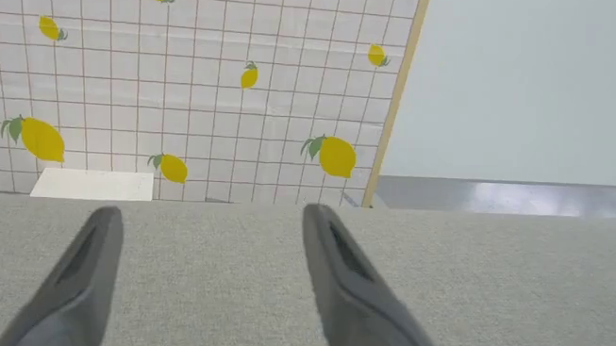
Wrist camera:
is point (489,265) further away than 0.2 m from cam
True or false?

True.

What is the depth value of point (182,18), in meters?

0.790 m.

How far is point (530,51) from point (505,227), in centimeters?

87.9 cm.

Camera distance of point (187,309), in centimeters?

28.0 cm.

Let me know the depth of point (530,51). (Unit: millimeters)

1234 mm.

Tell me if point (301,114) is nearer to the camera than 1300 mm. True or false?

True.

